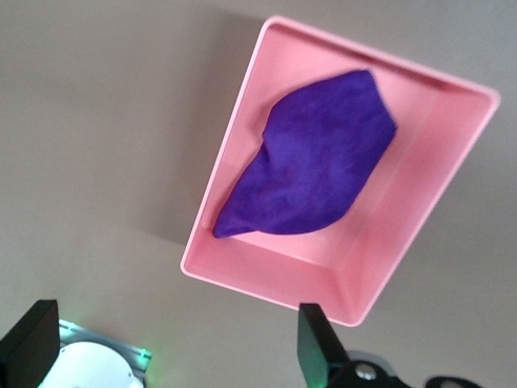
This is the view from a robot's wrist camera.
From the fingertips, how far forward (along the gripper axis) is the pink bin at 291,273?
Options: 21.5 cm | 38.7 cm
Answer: 38.7 cm
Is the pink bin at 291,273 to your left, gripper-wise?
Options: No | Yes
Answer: No
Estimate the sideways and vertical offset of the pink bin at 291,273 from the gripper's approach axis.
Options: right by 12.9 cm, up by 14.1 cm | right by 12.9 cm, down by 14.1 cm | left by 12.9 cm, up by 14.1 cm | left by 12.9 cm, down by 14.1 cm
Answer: right by 12.9 cm, down by 14.1 cm
